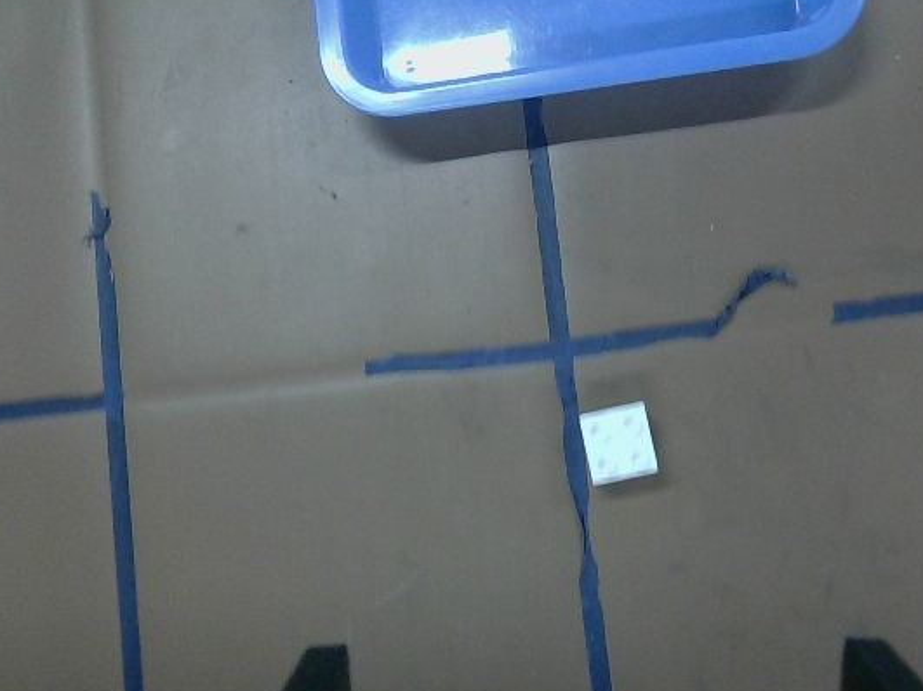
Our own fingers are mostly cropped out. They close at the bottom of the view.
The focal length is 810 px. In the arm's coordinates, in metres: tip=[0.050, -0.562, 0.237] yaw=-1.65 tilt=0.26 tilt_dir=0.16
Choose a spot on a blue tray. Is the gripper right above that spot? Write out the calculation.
Blue tray: pixel (426, 32)
Where the gripper would land: (592, 554)
Gap right in the image ≈ -0.078 m
Gap up in the image ≈ 0.275 m
Image right, in the arm's axes = (cos(yaw), sin(yaw)) = (cos(-1.65), sin(-1.65)) = (-0.079, -0.997)
Image up, in the arm's axes = (-sin(yaw), cos(yaw)) = (0.997, -0.079)
Move = gap right × image right + gap up × image up = -0.078 × (-0.079, -0.997) + 0.275 × (0.997, -0.079) = (0.280, 0.056) m
Goal = tip + move = (0.050, -0.562) + (0.280, 0.056) = (0.330, -0.506) m
Length of the move = √(0.280² + 0.056²) = 0.286 m
Lined up (within 0.02 m)? 0.286 ≥ 0.02, so no
